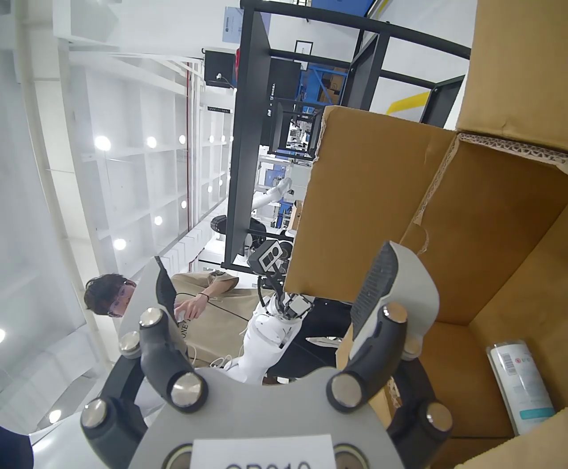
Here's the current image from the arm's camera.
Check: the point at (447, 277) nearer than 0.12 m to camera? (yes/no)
No

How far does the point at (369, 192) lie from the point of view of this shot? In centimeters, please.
The distance from the camera to the point at (369, 192) is 24.0 cm.

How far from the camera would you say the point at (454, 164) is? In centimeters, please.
Relative to the camera, the point at (454, 164) sits at a depth of 19.5 cm.

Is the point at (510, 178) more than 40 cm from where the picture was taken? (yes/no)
No

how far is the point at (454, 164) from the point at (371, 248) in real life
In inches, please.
The Euclidean distance from the point at (371, 248) to the point at (454, 164) measures 4.8 in.

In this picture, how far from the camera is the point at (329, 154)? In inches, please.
Measured from the camera, the point at (329, 154) is 9.1 in away.

